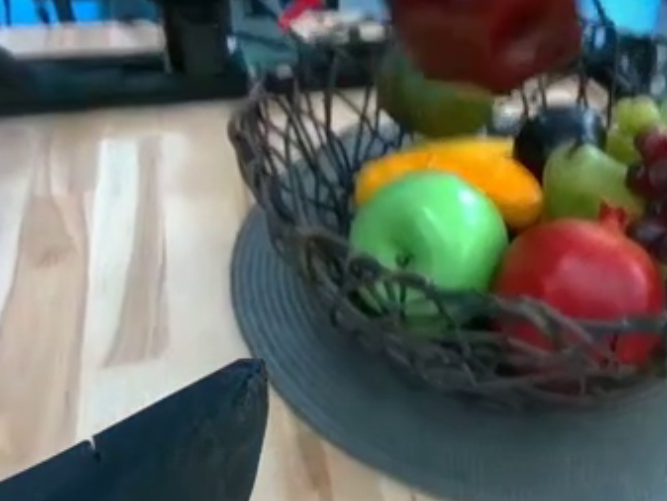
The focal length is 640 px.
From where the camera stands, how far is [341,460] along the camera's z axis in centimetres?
29.7

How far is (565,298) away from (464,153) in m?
0.149

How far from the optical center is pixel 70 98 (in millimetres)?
551

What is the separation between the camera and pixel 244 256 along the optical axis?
1.346 ft

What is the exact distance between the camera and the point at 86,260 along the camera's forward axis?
416 mm

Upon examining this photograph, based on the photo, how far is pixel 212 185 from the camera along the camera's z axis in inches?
18.77

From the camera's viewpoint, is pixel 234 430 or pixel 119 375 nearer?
pixel 234 430

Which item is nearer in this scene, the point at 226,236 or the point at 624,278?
the point at 624,278

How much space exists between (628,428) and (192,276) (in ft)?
0.851

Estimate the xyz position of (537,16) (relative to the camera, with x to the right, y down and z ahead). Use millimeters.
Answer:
(78, -89, 241)

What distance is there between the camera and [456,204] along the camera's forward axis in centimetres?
30.5

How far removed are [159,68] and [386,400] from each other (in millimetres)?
388

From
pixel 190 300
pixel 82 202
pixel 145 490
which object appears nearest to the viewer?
pixel 145 490

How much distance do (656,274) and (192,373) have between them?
23.1 centimetres

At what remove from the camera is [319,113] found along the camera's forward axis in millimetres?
558

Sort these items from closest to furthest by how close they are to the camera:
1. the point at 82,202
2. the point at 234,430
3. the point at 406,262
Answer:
the point at 234,430, the point at 406,262, the point at 82,202

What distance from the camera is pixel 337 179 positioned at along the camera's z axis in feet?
1.533

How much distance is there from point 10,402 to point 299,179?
8.72 inches

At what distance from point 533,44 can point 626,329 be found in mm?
116

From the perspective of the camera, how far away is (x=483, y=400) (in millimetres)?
307

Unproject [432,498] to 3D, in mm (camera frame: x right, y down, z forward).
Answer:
(44, 110, 279)

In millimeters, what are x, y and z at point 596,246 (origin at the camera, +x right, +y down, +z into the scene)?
(113, -2, 266)
